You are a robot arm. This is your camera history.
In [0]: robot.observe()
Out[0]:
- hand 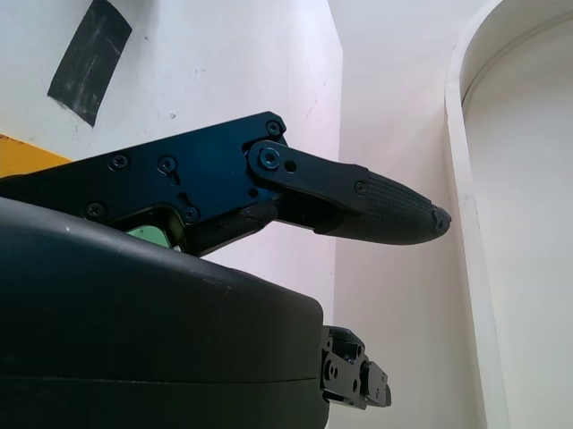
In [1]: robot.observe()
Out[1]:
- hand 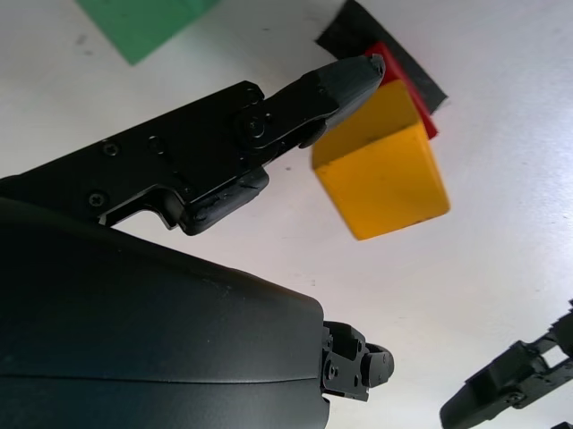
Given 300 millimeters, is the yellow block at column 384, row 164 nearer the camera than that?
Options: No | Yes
Yes
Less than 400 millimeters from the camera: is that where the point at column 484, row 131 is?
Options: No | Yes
Yes
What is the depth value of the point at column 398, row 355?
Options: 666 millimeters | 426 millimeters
426 millimeters
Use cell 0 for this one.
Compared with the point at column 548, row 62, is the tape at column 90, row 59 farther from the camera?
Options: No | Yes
No
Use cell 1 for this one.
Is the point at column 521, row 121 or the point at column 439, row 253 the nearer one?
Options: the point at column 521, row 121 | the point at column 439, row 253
the point at column 521, row 121
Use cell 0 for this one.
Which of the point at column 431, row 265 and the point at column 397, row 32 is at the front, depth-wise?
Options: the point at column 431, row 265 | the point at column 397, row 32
the point at column 431, row 265
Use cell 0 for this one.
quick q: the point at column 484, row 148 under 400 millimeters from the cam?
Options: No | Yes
No
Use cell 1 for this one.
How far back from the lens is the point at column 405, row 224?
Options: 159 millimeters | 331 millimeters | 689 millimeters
159 millimeters
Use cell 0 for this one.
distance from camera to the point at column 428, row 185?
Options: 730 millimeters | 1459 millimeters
730 millimeters
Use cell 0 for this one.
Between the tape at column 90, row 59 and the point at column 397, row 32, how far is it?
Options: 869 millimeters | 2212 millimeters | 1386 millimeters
869 millimeters
